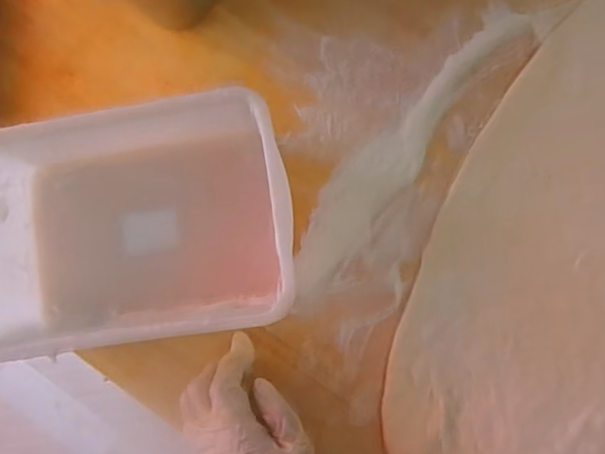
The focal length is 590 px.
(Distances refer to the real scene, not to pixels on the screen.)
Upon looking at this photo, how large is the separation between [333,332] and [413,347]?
0.06 metres

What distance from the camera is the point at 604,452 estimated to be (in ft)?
1.37

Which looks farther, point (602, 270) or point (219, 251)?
point (219, 251)

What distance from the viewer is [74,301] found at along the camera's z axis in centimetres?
46.1

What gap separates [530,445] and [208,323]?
0.795 feet

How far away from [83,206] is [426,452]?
0.32 m

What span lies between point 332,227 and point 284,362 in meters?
0.11

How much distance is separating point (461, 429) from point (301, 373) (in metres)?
0.12

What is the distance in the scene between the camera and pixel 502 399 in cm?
42.7

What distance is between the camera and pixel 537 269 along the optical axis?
1.422ft

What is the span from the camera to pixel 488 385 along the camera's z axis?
42.9cm

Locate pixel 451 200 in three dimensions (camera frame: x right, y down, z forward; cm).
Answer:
(11.2, -2.0, 44.7)

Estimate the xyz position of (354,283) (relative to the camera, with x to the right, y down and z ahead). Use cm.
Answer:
(3.9, 4.3, 44.9)

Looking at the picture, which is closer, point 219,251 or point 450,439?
point 450,439

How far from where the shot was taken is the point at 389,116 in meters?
0.46

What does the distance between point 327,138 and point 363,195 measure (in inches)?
2.07

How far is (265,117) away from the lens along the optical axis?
384mm

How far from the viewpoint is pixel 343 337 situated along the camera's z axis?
44.8 centimetres

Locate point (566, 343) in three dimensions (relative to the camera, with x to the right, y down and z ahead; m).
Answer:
(0.188, 0.083, 0.428)

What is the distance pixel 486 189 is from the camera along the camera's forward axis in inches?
17.43
